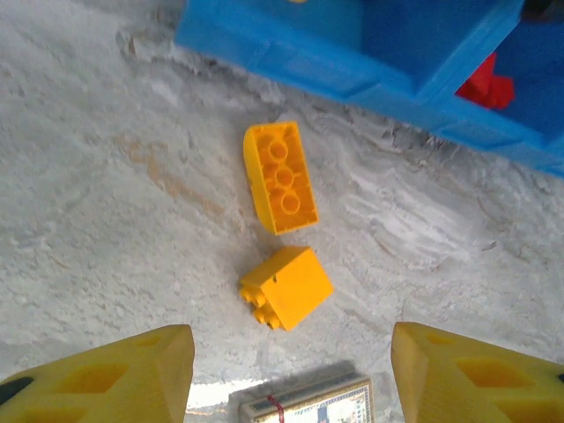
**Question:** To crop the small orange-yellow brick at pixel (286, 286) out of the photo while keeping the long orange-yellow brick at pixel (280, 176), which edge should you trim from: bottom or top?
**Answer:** Bottom.

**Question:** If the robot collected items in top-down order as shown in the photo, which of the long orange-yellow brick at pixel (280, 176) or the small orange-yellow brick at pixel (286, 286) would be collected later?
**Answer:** The small orange-yellow brick.

